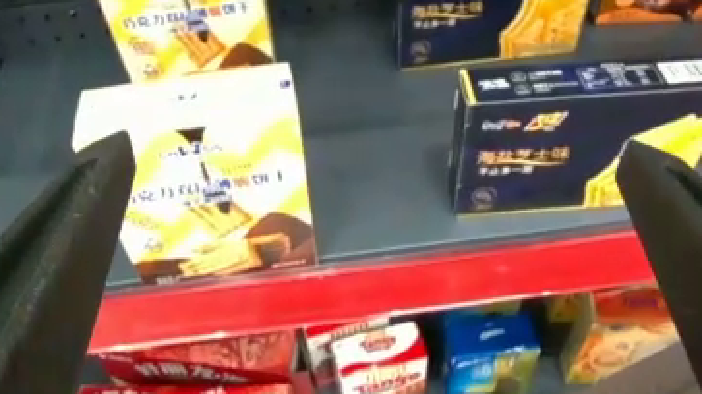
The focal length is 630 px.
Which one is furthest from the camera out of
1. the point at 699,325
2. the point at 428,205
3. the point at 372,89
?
the point at 372,89

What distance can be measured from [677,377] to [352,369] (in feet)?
1.099

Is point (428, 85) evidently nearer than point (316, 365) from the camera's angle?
Yes

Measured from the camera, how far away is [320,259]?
42.6 centimetres

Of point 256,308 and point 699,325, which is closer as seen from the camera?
point 699,325

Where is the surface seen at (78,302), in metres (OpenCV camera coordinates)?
(-0.041, 0.016, 0.095)

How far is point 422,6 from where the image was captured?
0.501 m

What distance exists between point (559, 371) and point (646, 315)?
0.462 feet

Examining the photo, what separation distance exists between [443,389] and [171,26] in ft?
1.776

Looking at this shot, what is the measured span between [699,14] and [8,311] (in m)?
0.650

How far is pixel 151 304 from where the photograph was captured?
41.4 cm

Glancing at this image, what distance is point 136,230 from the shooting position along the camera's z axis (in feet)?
1.186

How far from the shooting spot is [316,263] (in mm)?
419

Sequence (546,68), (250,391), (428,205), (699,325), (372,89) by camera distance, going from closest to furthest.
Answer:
(699,325), (546,68), (428,205), (372,89), (250,391)

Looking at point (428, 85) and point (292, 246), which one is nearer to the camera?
point (292, 246)

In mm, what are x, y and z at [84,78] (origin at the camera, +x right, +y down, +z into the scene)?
(-241, -108, 561)

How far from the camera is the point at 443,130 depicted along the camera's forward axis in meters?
0.504

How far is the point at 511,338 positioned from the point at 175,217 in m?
0.457

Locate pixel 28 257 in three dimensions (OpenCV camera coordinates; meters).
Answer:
(-0.047, 0.009, 0.090)

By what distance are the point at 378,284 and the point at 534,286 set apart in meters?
0.110

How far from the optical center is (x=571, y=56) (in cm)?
55.7

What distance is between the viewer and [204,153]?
0.325 meters

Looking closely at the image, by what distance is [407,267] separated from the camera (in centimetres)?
43.0
